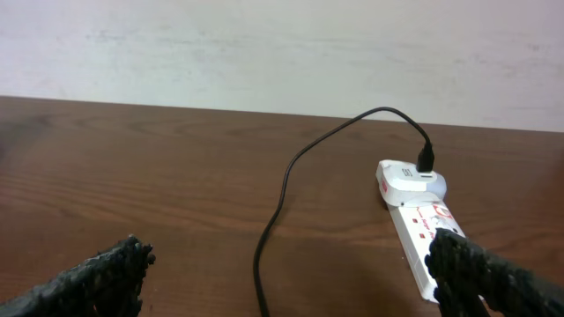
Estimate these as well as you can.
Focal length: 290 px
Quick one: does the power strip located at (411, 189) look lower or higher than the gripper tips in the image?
higher
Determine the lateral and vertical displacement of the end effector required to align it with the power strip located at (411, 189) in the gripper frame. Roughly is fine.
right: 15 centimeters, down: 9 centimeters
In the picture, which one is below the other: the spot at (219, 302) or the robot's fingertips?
the spot at (219, 302)
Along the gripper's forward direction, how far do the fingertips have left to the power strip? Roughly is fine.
20 centimeters
